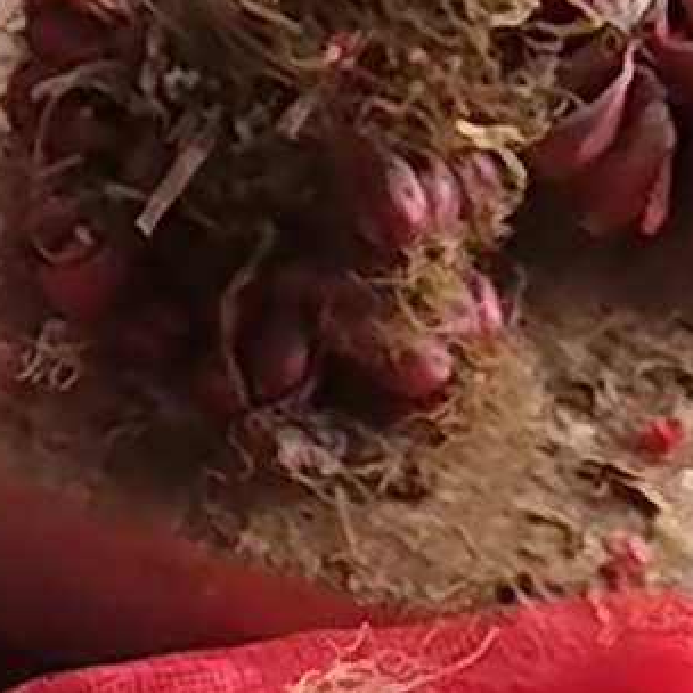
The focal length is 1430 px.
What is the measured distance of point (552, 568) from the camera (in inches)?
21.94

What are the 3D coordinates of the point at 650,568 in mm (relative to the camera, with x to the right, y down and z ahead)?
(115, 85, 558)

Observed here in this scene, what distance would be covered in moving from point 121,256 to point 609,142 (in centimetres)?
19.5

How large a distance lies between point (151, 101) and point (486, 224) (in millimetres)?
138

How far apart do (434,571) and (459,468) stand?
44 millimetres

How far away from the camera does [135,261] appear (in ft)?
1.82

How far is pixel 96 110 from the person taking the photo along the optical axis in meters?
0.54

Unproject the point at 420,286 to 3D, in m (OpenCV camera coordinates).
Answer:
(0.026, -0.021, 0.524)

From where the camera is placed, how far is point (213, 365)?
1.839 feet

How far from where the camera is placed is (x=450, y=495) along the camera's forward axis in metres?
0.57

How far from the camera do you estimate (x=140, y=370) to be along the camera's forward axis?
56.9cm

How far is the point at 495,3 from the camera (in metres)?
0.51

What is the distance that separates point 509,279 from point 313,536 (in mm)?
138

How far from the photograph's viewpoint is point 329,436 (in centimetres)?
56.7

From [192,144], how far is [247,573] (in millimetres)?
166

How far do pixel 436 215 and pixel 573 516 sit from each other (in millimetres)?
134

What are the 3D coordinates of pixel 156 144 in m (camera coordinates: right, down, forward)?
(-0.071, -0.075, 0.536)

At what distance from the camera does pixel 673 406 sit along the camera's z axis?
0.59 metres
